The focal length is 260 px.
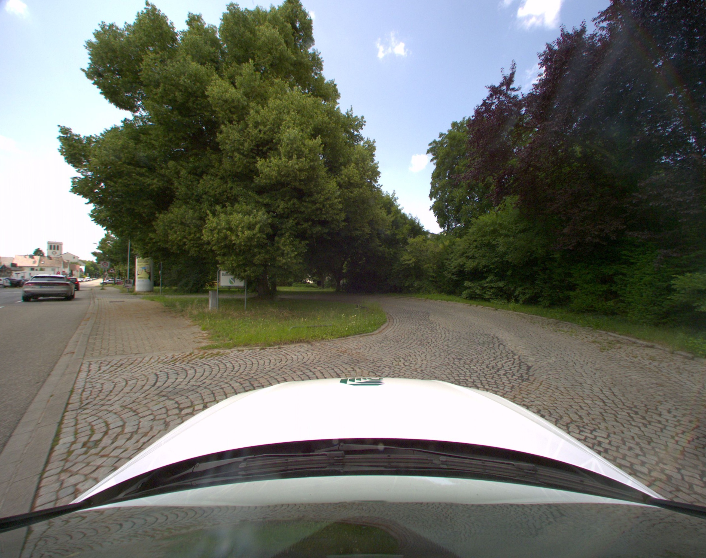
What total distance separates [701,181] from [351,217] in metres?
10.6

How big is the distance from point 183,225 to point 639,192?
46.6 ft

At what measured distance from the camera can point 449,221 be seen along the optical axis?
1267 inches

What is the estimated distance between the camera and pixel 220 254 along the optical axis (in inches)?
432

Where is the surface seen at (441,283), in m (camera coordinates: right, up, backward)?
(6.41, -0.48, -20.25)

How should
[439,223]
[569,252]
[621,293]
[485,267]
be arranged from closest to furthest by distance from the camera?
1. [621,293]
2. [569,252]
3. [485,267]
4. [439,223]

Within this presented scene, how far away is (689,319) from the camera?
319 inches

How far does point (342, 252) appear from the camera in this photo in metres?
23.4

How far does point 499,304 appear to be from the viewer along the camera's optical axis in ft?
44.9

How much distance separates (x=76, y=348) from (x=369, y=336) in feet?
21.1

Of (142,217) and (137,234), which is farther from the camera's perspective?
(142,217)

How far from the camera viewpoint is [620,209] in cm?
907

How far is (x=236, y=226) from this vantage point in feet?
29.7

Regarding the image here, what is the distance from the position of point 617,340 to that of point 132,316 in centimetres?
1478

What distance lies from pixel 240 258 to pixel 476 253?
12912mm

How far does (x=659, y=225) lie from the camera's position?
7.20m

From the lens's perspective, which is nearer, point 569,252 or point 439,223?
point 569,252

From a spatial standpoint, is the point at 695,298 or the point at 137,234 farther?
the point at 137,234

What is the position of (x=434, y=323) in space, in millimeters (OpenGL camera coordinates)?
(2637, -1559, -9085)

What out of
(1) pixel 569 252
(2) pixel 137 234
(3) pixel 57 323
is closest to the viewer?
(3) pixel 57 323

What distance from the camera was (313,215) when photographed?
10.3 metres

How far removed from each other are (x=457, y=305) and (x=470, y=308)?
1.35 meters

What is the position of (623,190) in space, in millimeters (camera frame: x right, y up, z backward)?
(8556, 2783, -8529)
